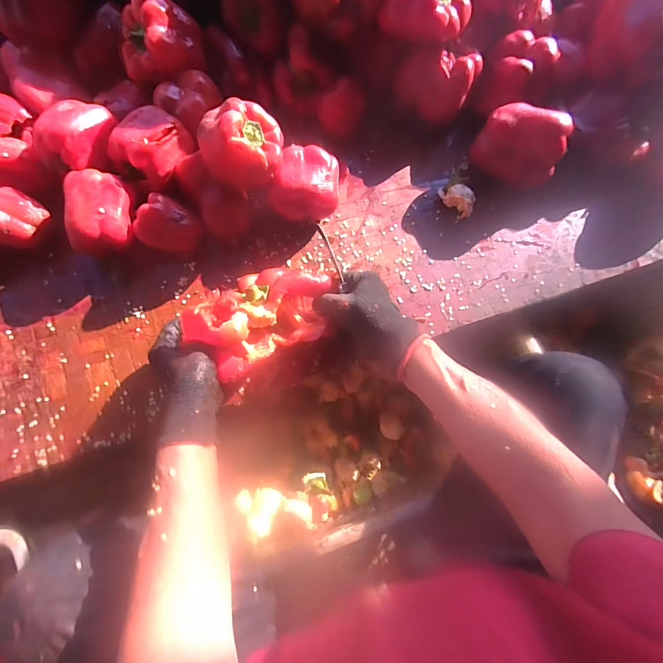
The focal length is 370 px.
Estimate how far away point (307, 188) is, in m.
0.432
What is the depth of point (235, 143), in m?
0.377
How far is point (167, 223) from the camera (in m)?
0.426
